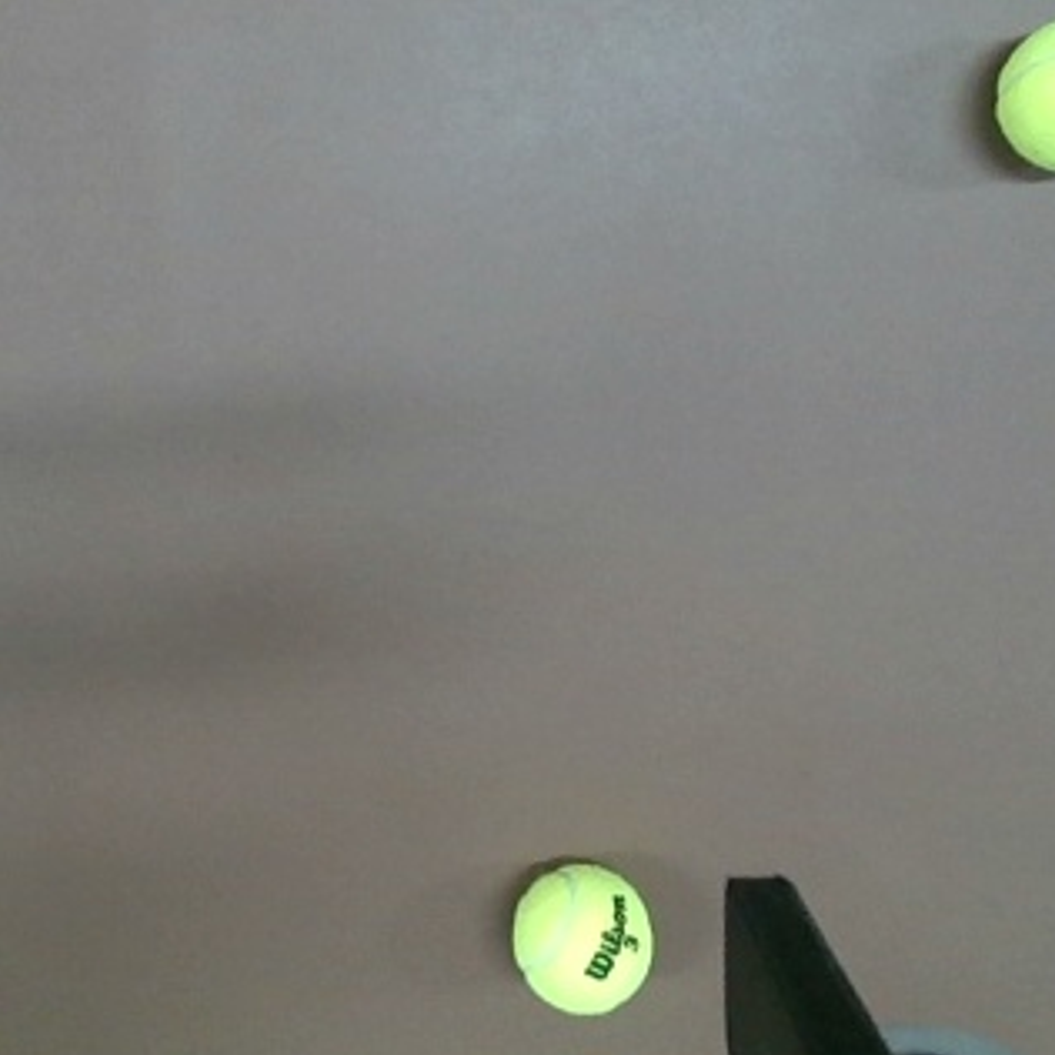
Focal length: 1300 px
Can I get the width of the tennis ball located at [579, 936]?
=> Approximately 6.6 cm
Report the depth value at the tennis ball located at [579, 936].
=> Approximately 60.2 cm
